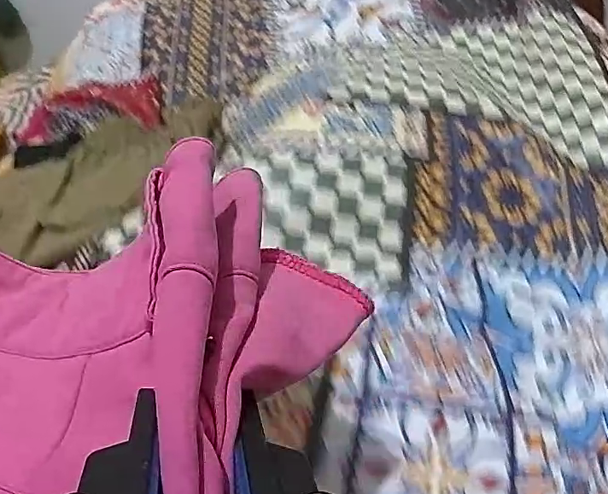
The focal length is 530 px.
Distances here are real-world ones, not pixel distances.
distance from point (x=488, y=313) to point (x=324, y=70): 28.0 cm
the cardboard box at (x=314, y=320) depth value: cardboard box not visible
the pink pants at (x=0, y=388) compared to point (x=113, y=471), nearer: point (x=113, y=471)
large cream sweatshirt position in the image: can't see any large cream sweatshirt
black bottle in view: no
